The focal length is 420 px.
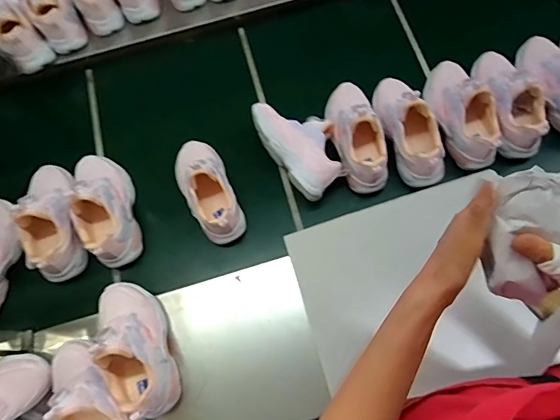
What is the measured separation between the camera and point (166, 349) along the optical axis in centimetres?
62.2

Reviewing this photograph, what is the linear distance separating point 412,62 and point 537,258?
1.827 feet

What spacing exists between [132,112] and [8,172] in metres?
0.269

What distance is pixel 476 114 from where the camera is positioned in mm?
690

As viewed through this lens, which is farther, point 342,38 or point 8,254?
point 342,38

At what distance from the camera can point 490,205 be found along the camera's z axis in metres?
0.357

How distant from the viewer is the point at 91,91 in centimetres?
85.7

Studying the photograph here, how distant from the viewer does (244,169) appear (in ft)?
2.508

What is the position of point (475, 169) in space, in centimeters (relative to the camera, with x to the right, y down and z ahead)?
(32.8, -6.9, 69.0)

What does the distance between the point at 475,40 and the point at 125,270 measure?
91.2 centimetres

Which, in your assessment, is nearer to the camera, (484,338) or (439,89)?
(484,338)

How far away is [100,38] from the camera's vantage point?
0.868 metres

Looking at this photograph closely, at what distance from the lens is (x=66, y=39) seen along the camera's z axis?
2.725 ft

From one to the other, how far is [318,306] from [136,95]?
0.571 meters

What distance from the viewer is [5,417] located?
585mm

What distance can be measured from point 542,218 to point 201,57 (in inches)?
28.85

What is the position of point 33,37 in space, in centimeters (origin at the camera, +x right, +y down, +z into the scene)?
(-44.8, -31.5, 81.0)

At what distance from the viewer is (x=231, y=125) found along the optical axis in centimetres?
83.4

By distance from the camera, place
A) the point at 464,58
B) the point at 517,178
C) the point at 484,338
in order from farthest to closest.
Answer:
the point at 464,58
the point at 484,338
the point at 517,178

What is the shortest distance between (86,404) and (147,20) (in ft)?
2.268

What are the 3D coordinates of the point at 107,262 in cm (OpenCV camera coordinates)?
(-27.5, 8.4, 70.5)

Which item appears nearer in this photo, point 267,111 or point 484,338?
point 484,338

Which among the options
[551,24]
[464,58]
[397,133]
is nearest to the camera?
[397,133]
